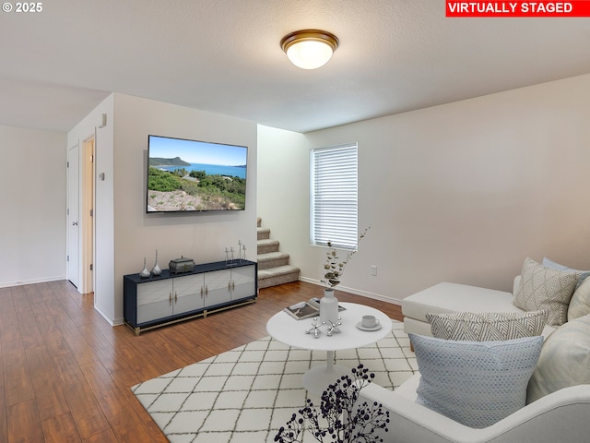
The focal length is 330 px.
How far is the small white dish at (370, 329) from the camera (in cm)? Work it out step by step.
Edges: (356, 326), (381, 327)
Physical size ≈ 18.3 cm
Size in pixels = √((381 − 356)² + (327 − 326)²) = 25 px
Depth = focal length × physical size / size in pixels = 330 × 18.3 / 25 = 241.6 cm
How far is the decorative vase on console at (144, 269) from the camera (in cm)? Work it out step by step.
Edges: (146, 258), (140, 277)
Physical size ≈ 21.0 cm
Size in pixels = √((146 − 140)² + (277 − 258)²) = 20 px
Depth = focal length × physical size / size in pixels = 330 × 21.0 / 20 = 346.5 cm
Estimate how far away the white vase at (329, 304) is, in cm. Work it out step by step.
Edges: (328, 288), (327, 324)
Physical size ≈ 26.2 cm
Size in pixels = √((328 − 327)² + (324 − 288)²) = 36 px
Depth = focal length × physical size / size in pixels = 330 × 26.2 / 36 = 240.2 cm
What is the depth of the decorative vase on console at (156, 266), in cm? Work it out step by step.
Edges: (157, 250), (152, 275)
Physical size ≈ 27.6 cm
Size in pixels = √((157 − 152)² + (275 − 250)²) = 25 px
Depth = focal length × physical size / size in pixels = 330 × 27.6 / 25 = 364.3 cm
